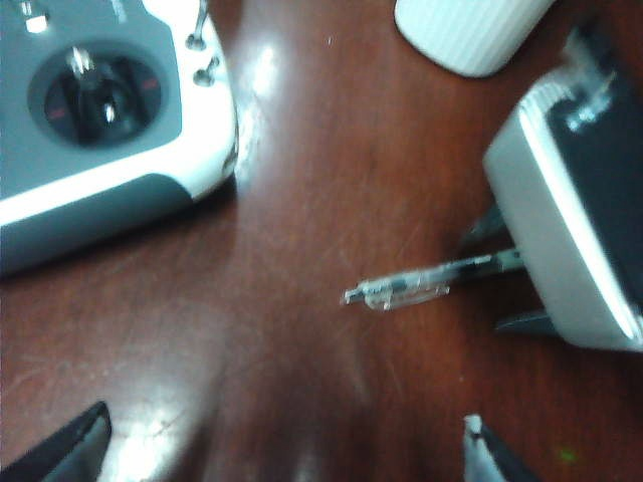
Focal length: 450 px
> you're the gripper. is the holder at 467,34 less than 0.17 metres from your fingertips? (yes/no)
No.
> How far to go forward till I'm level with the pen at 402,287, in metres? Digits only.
0.132
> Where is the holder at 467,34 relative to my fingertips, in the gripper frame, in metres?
right: 0.089, then up: 0.055, then forward: 0.235
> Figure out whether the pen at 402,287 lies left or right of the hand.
right
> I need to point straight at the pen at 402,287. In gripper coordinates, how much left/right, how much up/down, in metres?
right: 0.046, then down: 0.056
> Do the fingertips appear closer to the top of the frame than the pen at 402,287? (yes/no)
No.
